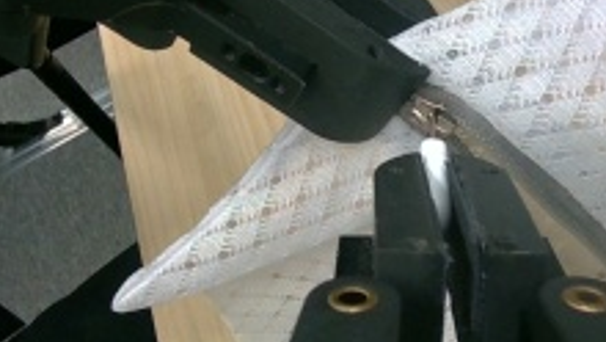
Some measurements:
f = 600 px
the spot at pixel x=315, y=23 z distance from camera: 101 mm
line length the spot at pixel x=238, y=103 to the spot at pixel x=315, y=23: 143 mm
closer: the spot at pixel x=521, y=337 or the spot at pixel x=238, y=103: The spot at pixel x=521, y=337
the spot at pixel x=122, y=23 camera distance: 109 mm
